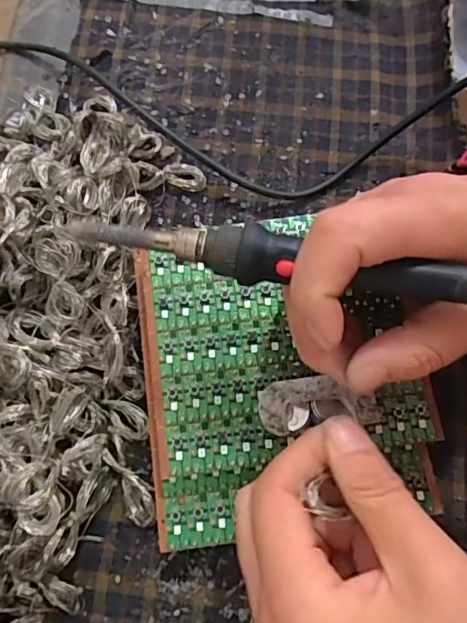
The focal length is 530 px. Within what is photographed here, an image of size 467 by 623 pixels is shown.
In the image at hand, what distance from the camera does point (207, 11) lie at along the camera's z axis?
13.24 inches

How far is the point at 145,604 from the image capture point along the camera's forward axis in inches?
10.14

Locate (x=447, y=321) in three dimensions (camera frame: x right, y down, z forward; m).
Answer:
(0.077, 0.003, 0.195)

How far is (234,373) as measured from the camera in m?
0.248

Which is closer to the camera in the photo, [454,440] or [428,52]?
[454,440]

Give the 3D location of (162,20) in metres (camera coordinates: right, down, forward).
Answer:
(-0.048, -0.194, 0.334)

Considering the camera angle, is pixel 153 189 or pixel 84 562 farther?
pixel 153 189

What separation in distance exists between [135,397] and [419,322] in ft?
0.482

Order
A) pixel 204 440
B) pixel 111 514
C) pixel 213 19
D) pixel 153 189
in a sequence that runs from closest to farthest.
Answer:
pixel 204 440, pixel 111 514, pixel 153 189, pixel 213 19

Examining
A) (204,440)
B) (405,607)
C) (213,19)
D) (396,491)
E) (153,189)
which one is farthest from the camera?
(213,19)

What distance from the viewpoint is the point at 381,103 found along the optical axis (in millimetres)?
325

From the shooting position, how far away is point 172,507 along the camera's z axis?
9.65 inches

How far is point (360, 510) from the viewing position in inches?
7.48

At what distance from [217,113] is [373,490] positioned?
234 millimetres

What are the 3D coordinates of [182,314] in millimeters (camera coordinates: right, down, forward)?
(-25, 1, 253)

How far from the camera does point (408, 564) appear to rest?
17.3 centimetres

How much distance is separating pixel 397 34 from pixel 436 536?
301 mm

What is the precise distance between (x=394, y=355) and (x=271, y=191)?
0.441 feet

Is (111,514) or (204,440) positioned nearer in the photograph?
(204,440)

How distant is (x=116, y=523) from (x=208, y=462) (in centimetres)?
6.5

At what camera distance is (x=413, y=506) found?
184 mm

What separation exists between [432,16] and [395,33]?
0.025 m

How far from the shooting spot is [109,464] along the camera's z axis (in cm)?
26.5
